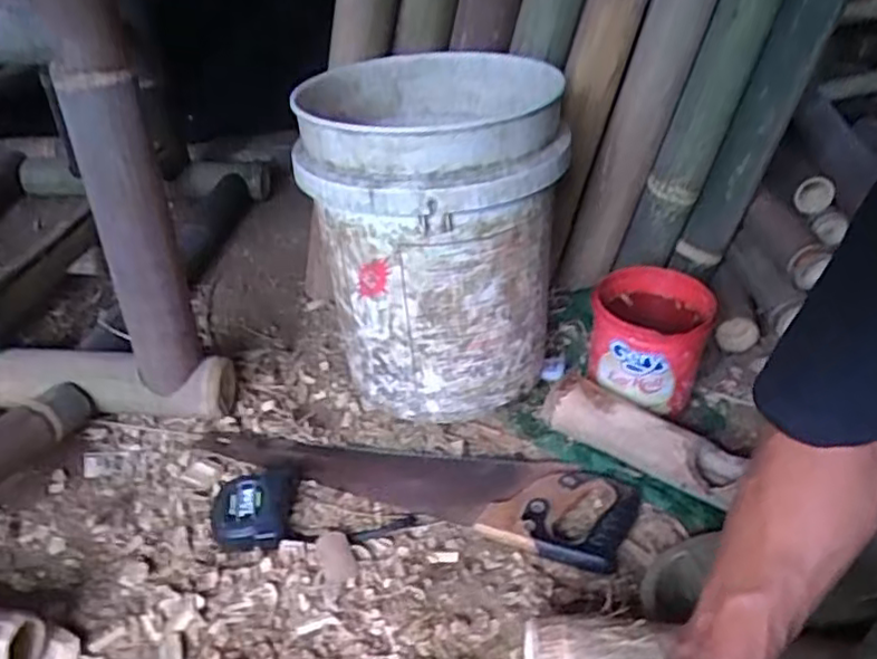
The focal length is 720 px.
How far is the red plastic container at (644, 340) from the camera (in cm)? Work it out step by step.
Edge pixels: (659, 266), (659, 414)
Actual span ≈ 18.6 cm
Span in the image = 414 − 266 = 148 px
Distance from the camera = focal length × actual span ÷ span in the image = 720 × 18.6 ÷ 148 = 90.5 cm
